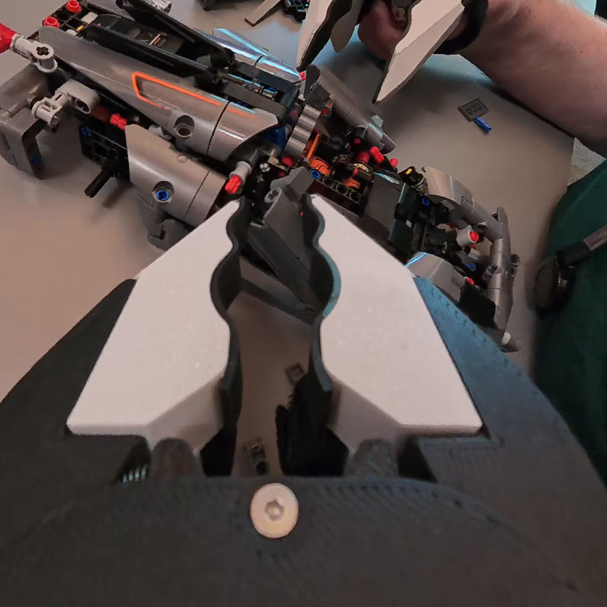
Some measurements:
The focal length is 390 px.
The z-distance from the camera to the surface at [387, 3] is 9.6 in.
The distance between the lens and the loose grey panel at [282, 244] is 5.7 in.
Taking depth into account, the surface at [126, 448] and the loose grey panel at [282, 244] are 3.7 in apart.
For the surface at [126, 448] versus the surface at [86, 101], the deeper object is the surface at [86, 101].
The z-distance from the camera to the surface at [232, 257] is 3.9 in.
From the lens, the surface at [549, 155] is about 13.7 in away.
Comparing how far the surface at [86, 104] and the surface at [97, 421] are from the camera, the nearer is the surface at [97, 421].
